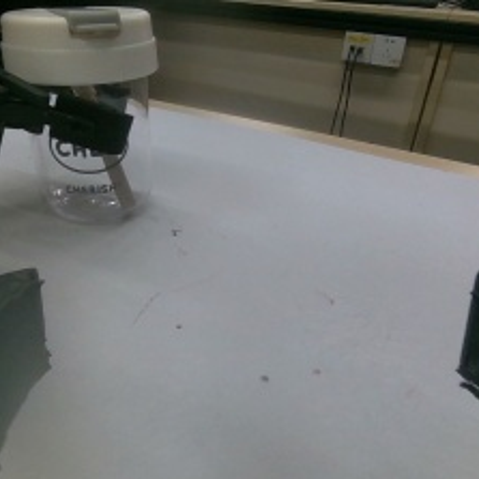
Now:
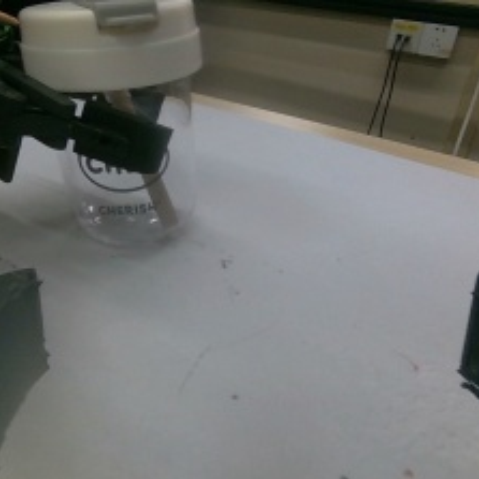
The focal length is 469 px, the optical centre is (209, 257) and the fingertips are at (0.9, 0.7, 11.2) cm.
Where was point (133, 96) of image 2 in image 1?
[98, 92]
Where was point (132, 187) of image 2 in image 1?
[95, 170]
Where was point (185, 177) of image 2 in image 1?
[142, 165]
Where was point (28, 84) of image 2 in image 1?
[9, 79]
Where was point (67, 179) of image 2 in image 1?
[38, 169]
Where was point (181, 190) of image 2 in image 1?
[138, 176]
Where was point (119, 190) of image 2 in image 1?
[84, 171]
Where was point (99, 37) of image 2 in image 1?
[71, 40]
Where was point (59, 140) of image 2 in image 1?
[36, 126]
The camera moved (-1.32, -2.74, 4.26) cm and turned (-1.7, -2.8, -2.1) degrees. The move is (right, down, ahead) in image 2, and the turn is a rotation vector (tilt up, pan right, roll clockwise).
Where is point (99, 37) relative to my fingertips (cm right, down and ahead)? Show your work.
In image 1: (71, 40)
Lens distortion: small
With the camera's turn undone = (71, 40) rotated by (1.7, 2.8, 2.1) degrees = (102, 21)
Disparity in y = 21 − 37 = -16 px
Pixels from centre = 21 − 257 = -236 px
Depth = (focal length × move down − pixels from centre × move ahead) ÷ disparity = (469 × (-2.74) − (-236) × 4.26) ÷ (-16) = (-1285.06 − (-1005.36)) ÷ (-16) = -279.7 ÷ (-16) = 17.5 cm
Right of the camera = (x − centre x) × depth ÷ focal length = (99 − 209) × 17.5 ÷ 469 = -4.1 cm
Down from the camera = (y − centre y) × depth ÷ focal length = (37 − 257) × 17.5 ÷ 469 = -8.2 cm
From the fingertips = (right, down, depth) − fingertips = (-4.1, -8.2, 17.5) − (0.9, 0.7, 11.2) = (-5.0, -8.9, 6.3) cm
If I closed now, would that point be between the fingertips? no
